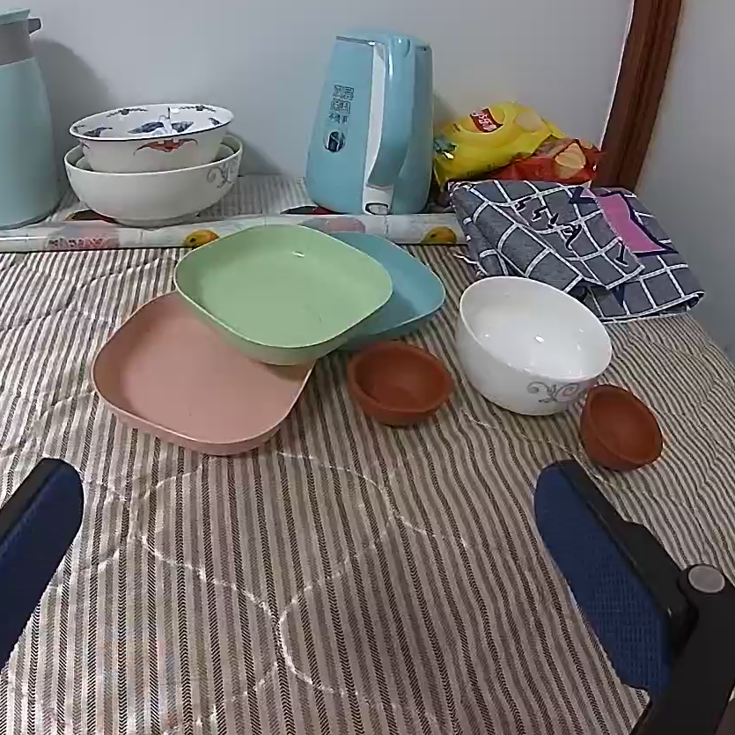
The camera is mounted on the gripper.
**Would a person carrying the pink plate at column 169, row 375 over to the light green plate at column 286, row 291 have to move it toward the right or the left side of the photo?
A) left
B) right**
B

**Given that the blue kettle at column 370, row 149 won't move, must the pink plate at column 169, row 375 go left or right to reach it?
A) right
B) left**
A

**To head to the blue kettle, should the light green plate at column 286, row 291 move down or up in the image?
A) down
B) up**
B

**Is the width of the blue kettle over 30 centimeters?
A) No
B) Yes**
A

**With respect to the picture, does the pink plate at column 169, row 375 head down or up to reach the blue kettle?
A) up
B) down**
A

